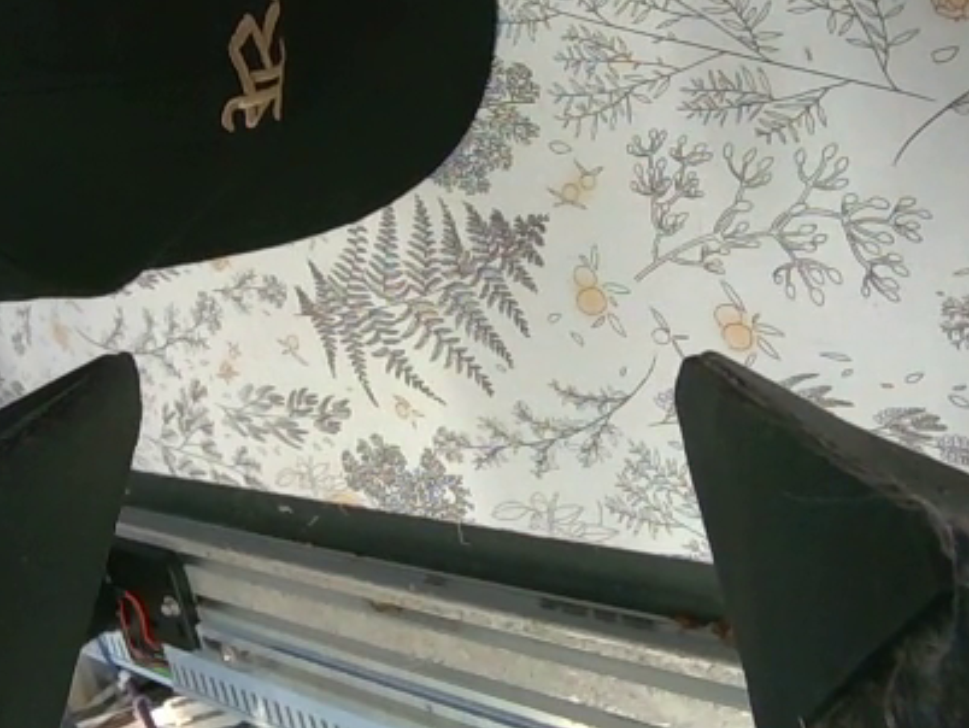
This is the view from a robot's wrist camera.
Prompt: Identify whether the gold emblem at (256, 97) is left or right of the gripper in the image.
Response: Left.

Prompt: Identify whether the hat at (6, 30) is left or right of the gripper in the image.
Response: Left.

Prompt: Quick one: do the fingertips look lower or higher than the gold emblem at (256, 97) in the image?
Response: Lower.

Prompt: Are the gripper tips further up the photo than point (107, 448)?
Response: Yes.

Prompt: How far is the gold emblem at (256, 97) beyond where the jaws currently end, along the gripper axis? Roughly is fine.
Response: Approximately 14 cm.

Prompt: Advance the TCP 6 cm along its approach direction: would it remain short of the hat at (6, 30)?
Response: Yes.

